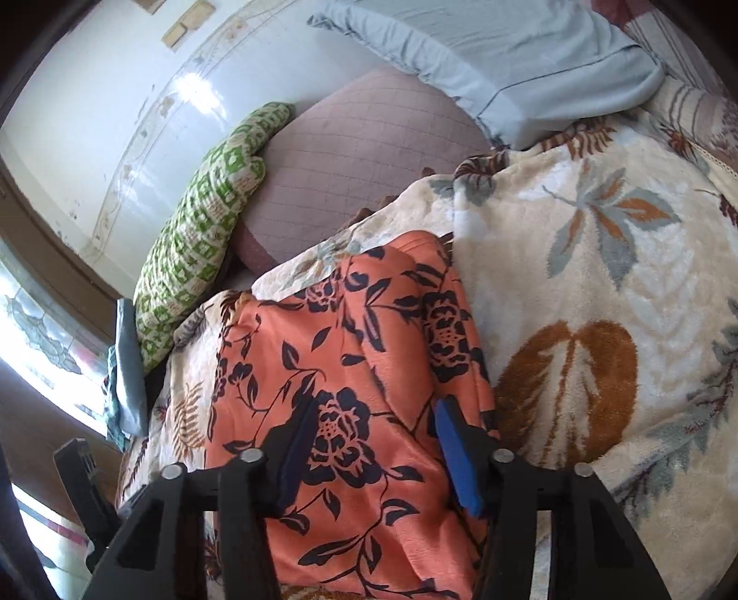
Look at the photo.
[request] Quick one: how much further out is point column 447, row 239 than point column 213, row 405?
[reply] About 0.045 m.
[request] How far is point column 434, row 500 from where the picture was taken?
[reply] About 0.113 m.
[request] How long would a straight line from point column 447, row 239 to point column 217, row 346 be?
[reply] About 0.434 m.
[request] Estimate the distance from the camera to point column 200, row 269.
[reply] About 0.475 m.
[request] Could you estimate how far point column 217, row 346 is from the camera?
[reply] About 0.468 m.
[request] camera to point column 307, row 196 distance pls
[reply] About 0.447 m.
